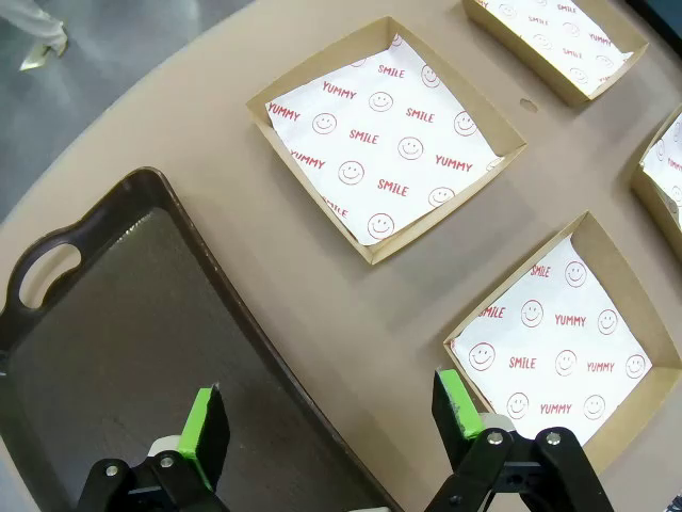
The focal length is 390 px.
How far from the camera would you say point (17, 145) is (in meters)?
1.043

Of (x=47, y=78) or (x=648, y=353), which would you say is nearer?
(x=648, y=353)

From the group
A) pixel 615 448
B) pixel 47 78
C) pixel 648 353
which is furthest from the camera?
pixel 47 78

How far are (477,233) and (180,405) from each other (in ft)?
0.769

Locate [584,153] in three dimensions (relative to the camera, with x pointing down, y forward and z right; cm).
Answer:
(-8.3, 24.7, 18.8)

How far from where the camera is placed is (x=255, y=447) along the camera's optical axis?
231 mm

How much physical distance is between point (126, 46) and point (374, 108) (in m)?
1.261

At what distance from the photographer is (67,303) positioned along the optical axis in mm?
263

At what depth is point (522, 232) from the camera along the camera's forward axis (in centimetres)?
24.2

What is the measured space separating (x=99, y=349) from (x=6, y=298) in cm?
11.0

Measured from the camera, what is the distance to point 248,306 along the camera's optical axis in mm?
251

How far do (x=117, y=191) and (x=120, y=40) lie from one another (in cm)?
124.8

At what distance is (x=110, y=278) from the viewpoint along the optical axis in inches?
10.29

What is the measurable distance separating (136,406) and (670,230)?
419mm

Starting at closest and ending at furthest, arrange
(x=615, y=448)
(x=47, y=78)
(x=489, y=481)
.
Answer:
(x=489, y=481)
(x=615, y=448)
(x=47, y=78)

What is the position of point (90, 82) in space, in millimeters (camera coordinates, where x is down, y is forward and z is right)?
(-617, 1034, -864)

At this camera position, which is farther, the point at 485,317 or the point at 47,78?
the point at 47,78

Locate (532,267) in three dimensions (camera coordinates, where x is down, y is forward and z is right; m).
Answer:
(0.004, 0.231, 0.126)

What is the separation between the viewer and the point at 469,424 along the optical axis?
99 mm

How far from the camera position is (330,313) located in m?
0.245

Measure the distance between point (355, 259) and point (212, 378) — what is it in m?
0.124

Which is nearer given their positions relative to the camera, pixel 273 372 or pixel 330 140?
pixel 273 372

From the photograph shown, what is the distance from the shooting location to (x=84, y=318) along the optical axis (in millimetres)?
258
